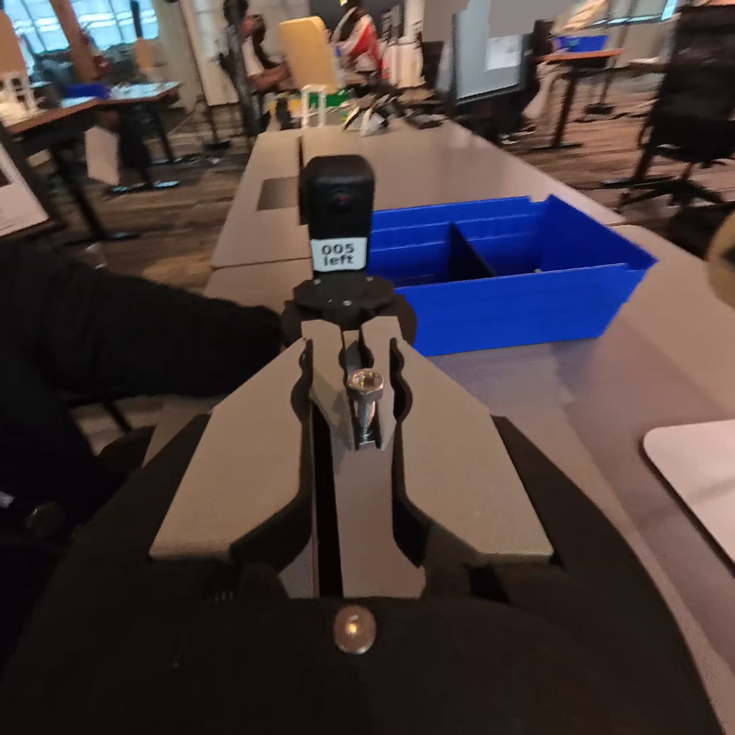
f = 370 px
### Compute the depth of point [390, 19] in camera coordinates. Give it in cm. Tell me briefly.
Point [390, 19] is at a depth of 474.3 cm.

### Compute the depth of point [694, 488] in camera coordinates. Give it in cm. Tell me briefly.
Point [694, 488] is at a depth of 30.2 cm.

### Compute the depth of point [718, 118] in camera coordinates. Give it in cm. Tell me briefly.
Point [718, 118] is at a depth of 205.7 cm.

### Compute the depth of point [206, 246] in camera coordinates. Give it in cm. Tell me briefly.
Point [206, 246] is at a depth of 254.2 cm.

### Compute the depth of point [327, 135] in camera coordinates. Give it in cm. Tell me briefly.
Point [327, 135] is at a depth of 141.2 cm.

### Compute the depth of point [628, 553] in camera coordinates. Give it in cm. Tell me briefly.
Point [628, 553] is at a depth of 6.5 cm.

